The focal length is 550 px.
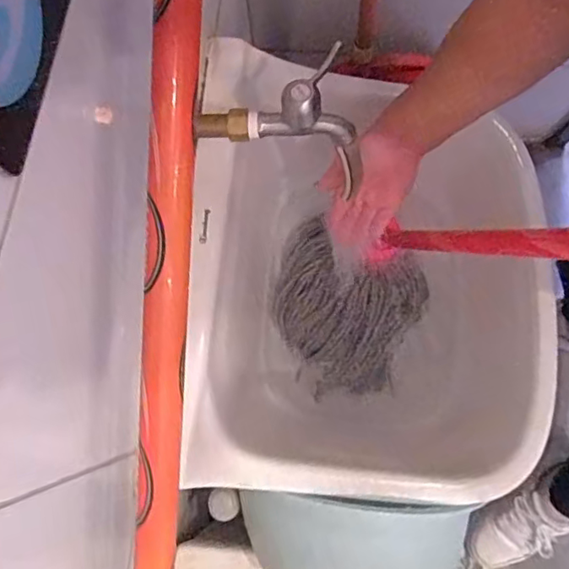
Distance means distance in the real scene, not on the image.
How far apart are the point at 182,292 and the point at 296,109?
18.0 cm

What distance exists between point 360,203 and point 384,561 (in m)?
0.334

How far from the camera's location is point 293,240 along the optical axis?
0.758 m

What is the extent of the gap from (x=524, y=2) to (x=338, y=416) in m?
0.509

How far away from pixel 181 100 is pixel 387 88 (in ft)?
1.344

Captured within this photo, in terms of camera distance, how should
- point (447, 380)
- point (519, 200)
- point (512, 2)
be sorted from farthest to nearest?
1. point (447, 380)
2. point (519, 200)
3. point (512, 2)

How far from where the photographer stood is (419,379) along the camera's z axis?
73.0cm

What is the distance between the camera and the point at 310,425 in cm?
71.6

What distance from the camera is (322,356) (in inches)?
28.75

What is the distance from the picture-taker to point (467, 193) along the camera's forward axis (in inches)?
24.81

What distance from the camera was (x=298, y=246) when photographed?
29.73 inches

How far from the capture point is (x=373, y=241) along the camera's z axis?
2.094ft

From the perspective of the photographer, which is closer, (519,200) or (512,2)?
(512,2)

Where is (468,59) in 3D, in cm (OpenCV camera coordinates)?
(15.4, -19.1, 43.8)

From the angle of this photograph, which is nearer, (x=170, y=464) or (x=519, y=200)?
(x=170, y=464)

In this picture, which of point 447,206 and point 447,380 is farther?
point 447,380

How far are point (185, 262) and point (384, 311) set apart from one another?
496mm

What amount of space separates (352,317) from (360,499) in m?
0.256

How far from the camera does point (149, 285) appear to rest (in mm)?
269

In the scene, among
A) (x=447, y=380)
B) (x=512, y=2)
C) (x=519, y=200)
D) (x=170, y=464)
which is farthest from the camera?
(x=447, y=380)

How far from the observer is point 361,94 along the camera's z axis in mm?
590

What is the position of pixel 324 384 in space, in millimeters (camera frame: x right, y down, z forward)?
(49, 115, 727)

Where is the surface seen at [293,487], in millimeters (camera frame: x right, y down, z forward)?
(7, 166, 516)
